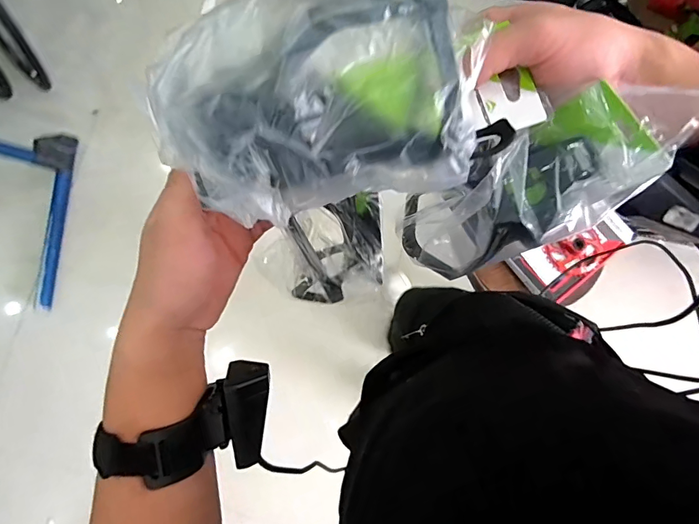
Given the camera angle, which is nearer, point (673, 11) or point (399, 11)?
point (399, 11)

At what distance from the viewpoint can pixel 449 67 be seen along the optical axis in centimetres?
15.9

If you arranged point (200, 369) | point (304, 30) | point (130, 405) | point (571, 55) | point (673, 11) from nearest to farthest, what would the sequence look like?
1. point (304, 30)
2. point (571, 55)
3. point (130, 405)
4. point (200, 369)
5. point (673, 11)

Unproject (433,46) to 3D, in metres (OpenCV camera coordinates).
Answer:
(0.034, -0.086, 0.158)

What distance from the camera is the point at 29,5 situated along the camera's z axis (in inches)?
68.51

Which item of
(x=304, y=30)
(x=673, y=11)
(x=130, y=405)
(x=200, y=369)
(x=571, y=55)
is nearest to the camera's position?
(x=304, y=30)

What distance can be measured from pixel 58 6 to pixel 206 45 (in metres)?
2.192

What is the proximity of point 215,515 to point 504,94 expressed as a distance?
343 millimetres

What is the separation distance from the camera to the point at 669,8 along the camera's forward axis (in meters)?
1.334

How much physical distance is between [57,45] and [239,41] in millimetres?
2118

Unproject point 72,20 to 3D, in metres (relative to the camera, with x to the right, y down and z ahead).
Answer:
(-1.141, -1.016, 1.758)

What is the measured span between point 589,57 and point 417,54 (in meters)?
0.116

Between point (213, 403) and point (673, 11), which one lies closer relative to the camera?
point (213, 403)

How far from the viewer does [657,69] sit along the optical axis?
0.729 ft

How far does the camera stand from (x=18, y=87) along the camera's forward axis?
5.495 feet

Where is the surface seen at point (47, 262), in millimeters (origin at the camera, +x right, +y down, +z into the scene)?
(-1023, -10, 1526)

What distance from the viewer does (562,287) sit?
2.976 ft

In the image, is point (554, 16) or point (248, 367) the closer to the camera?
point (554, 16)

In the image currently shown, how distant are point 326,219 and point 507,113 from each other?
14.8 centimetres

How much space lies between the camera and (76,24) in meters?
1.758

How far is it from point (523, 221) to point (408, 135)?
92mm

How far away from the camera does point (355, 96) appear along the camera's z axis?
0.162 meters

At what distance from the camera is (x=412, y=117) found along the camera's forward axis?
0.541 feet
